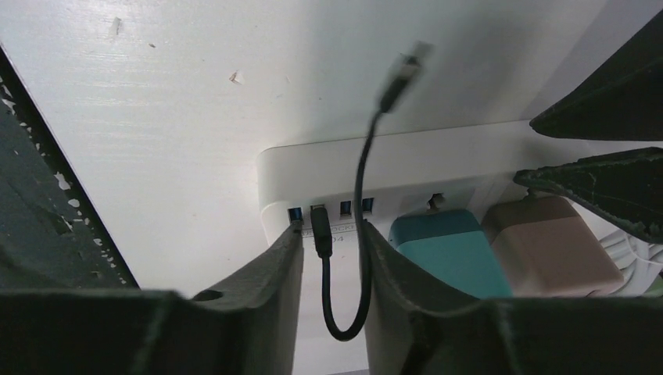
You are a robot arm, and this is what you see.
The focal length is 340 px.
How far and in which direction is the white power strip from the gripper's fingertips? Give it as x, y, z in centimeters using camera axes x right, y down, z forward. 5.5, -2.7, -0.4
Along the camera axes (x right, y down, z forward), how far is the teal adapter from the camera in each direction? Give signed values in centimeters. 4.5, 2.2, 14.6
